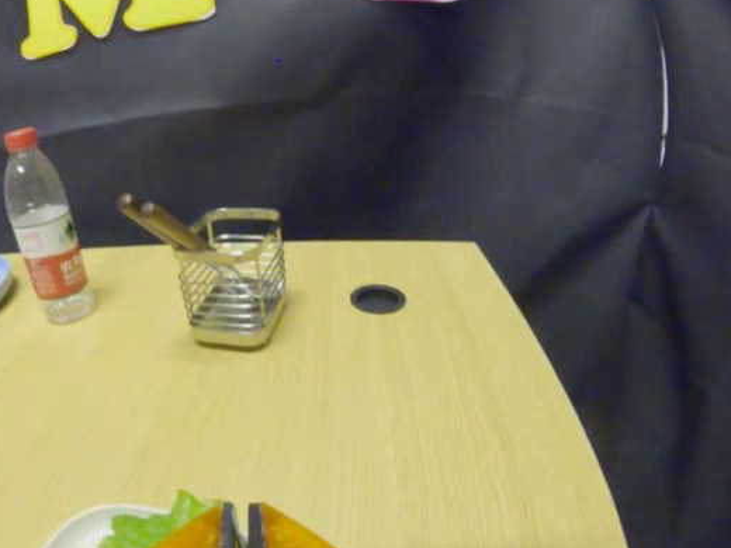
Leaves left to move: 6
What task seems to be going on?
Handling leafy greens on a dish
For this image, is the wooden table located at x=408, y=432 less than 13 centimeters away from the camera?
no
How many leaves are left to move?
6 leaves
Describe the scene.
A light wood table stands in front of a dark cloth backdrop with yellow letters on it. On the table are a plastic bottle, a wire basket holding brown-handled utensils, and a white dish with green leaves near the gripper. Part of another dish shows at the left edge.
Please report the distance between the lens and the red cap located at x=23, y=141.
32.0 centimeters
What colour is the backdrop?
Black or very dark blue
